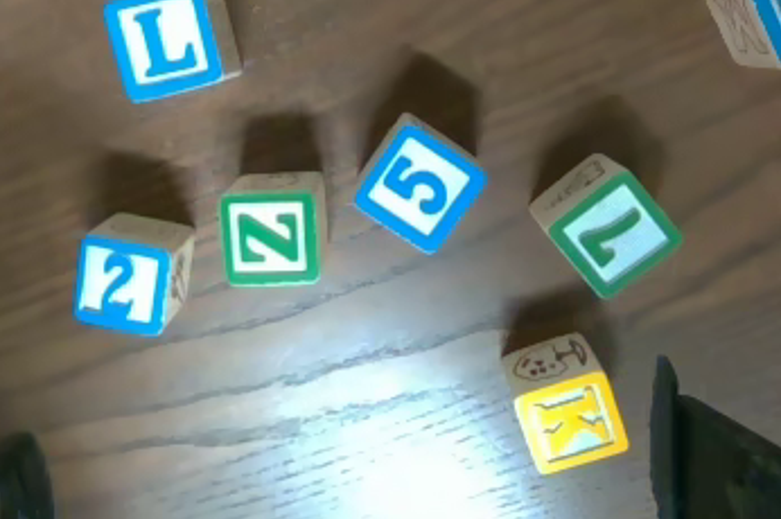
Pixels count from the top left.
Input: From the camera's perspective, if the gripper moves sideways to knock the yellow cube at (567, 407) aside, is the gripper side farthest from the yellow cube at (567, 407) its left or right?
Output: left
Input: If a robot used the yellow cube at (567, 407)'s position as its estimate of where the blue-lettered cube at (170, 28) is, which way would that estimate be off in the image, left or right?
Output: right
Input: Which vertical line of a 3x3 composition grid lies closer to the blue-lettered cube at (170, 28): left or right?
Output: left
